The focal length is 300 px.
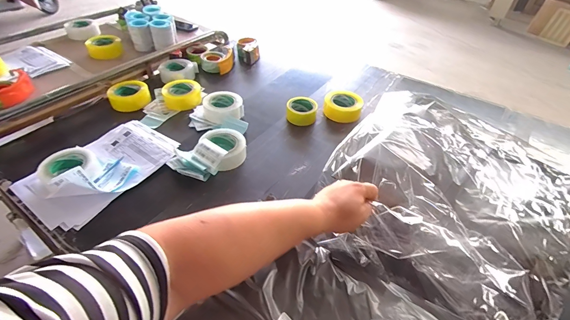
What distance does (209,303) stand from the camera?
1.290 ft

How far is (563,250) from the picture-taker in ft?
1.651

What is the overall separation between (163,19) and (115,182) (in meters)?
0.562

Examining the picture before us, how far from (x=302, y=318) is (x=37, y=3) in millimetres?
1270

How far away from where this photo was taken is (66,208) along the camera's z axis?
0.604 meters

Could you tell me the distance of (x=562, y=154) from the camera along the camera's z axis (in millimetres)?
887

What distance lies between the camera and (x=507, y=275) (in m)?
0.402

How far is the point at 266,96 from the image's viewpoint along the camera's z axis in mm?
1014

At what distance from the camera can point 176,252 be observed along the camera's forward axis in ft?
1.012

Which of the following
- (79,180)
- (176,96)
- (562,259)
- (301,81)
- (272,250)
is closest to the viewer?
(272,250)

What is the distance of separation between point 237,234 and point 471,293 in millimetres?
398

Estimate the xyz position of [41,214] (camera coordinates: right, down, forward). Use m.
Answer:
(-0.468, 0.105, 0.585)

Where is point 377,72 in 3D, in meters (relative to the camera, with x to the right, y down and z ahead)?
(0.355, -0.338, 1.171)

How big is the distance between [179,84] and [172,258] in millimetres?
707

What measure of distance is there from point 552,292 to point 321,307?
0.364m

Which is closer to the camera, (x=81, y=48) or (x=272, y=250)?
(x=272, y=250)

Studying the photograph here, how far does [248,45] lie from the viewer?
3.516ft

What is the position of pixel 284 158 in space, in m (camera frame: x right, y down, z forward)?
(-0.001, -0.003, 0.814)

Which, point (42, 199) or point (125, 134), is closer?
point (42, 199)

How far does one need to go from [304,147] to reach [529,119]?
0.778 metres

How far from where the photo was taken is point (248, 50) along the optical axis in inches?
42.38

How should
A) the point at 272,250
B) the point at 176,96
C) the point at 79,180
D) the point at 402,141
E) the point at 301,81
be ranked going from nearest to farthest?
the point at 272,250 < the point at 79,180 < the point at 402,141 < the point at 176,96 < the point at 301,81
